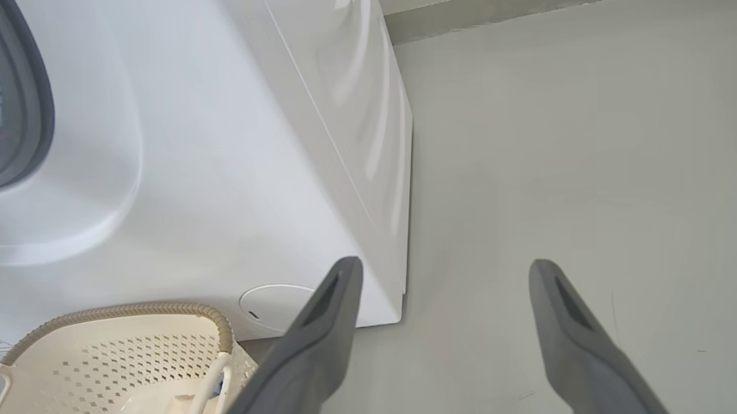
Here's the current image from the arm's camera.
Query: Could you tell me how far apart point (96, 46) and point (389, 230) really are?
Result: 30.8 cm
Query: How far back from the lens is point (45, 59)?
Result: 29.0 cm
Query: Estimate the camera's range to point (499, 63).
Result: 80.3 cm
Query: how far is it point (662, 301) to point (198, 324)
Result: 47.0 cm
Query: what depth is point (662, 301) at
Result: 39.5 cm
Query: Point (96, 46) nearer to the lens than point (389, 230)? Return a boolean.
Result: true
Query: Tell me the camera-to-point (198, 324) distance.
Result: 45.6 cm
